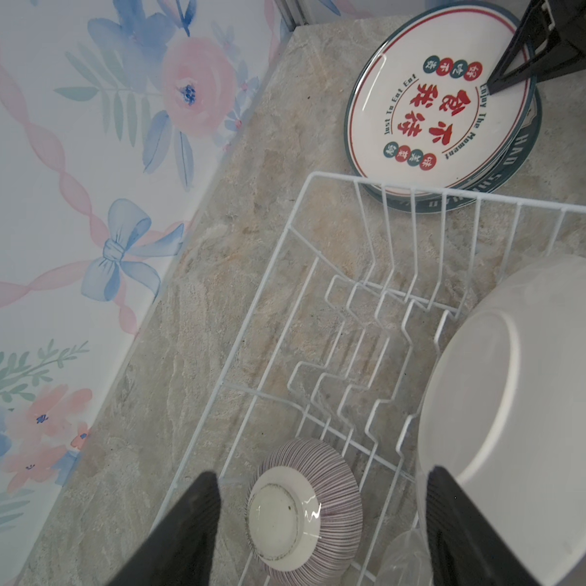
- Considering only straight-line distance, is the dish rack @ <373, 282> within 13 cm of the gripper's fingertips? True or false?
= False.
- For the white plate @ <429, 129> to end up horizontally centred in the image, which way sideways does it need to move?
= left
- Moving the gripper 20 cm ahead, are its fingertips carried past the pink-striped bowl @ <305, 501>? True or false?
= True.
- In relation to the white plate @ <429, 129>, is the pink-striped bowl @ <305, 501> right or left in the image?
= left
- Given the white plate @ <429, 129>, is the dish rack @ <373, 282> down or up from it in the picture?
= down
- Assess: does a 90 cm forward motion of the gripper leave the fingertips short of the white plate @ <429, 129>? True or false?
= False.
